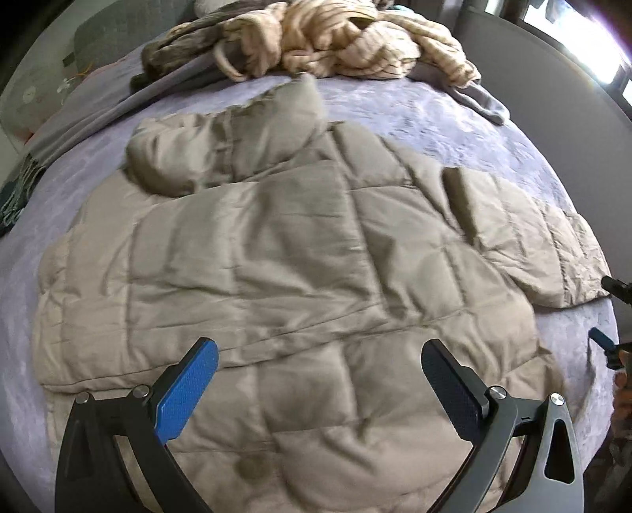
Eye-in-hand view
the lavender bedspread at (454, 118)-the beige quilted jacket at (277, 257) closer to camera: the beige quilted jacket
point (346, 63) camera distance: 34 cm
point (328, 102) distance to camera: 31 cm
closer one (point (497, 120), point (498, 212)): point (498, 212)
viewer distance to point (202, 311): 15 cm
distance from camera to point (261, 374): 13 cm
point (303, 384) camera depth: 13 cm
